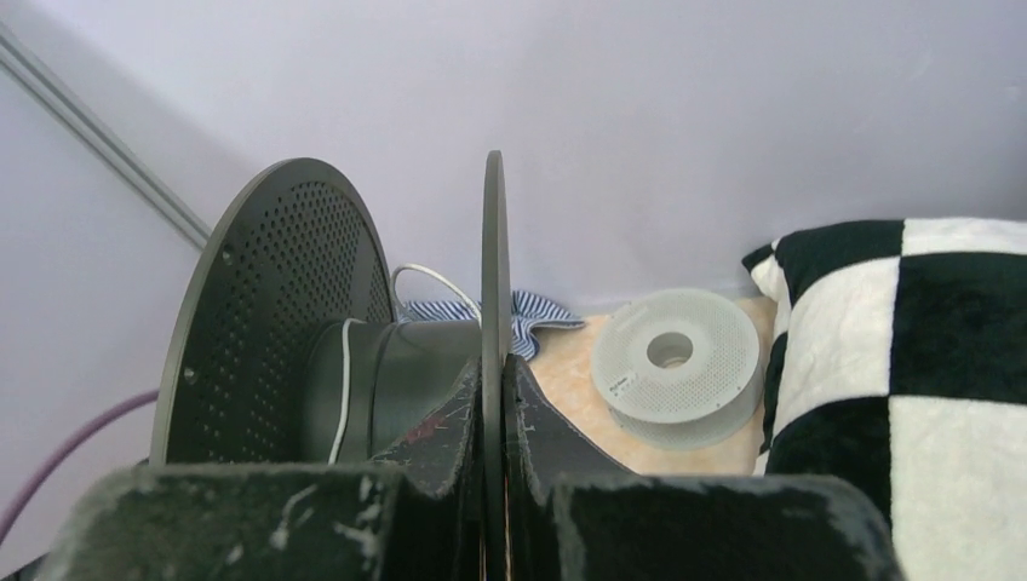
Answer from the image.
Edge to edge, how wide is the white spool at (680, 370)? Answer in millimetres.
194 mm
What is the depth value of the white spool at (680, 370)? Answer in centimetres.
60.9 cm
